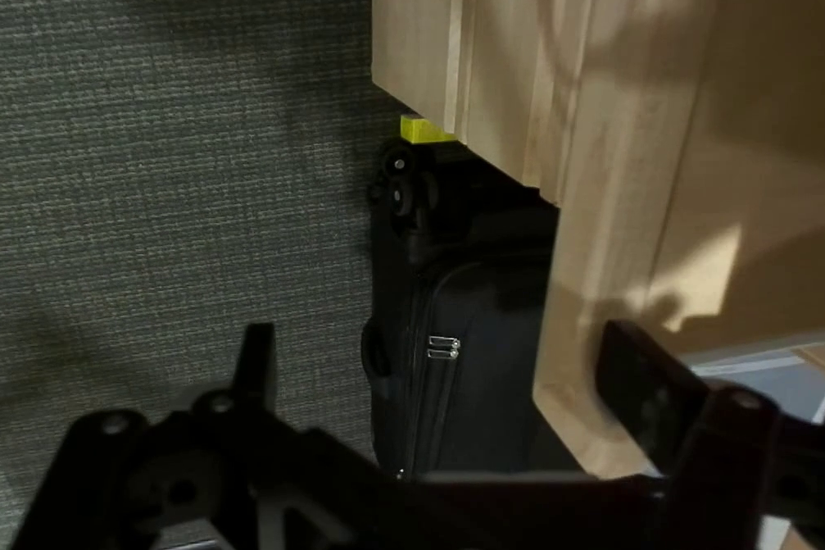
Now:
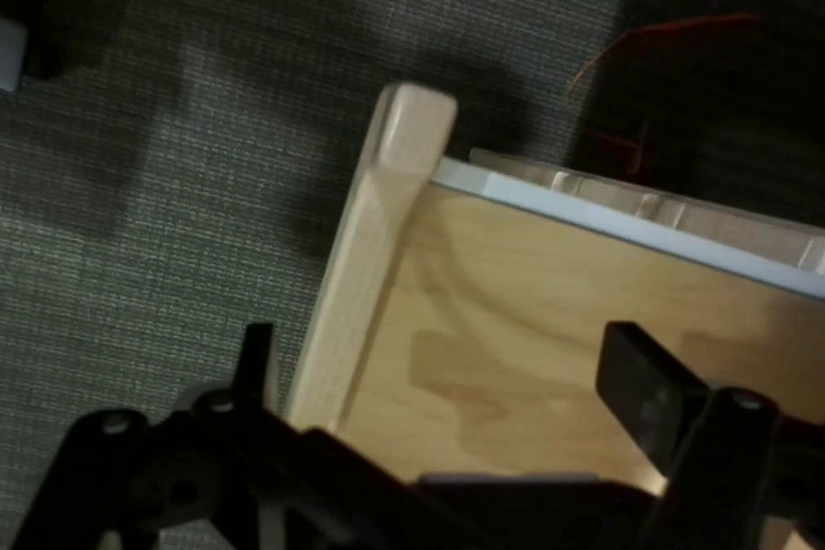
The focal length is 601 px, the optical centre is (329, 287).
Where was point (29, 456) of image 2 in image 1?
[10, 299]
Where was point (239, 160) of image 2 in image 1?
out of view
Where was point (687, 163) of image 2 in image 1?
out of view
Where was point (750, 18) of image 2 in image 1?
out of view
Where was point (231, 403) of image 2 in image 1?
on the gripper
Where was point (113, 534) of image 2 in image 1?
on the gripper
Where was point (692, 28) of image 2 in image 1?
out of view
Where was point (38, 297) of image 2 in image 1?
out of view
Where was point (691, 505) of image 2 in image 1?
on the gripper
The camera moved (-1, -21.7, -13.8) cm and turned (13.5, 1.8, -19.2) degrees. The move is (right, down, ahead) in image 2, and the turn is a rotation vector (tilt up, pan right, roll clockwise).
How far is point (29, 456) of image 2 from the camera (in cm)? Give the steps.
In image 1: (10, 299)
Lens distortion: small
With the camera's turn undone = (10, 299) rotated by (-13.5, -1.8, 19.2) degrees = (-28, 329)
Parallax in y = 329 - 456 = -127 px
Pixels from centre = 329 - 287 = 42 px
Depth = (focal length × move down - pixels from centre × move ahead) / parallax = (601 × (-21.7) - 42 × (-13.8)) / (-127) = (-13041.7 - (-579.6)) / (-127) = -12462.1 / (-127) = 98.1 cm
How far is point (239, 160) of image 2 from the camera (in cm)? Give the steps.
In image 1: out of view, so can't triangulate
Estimated depth ≈ 87.5 cm
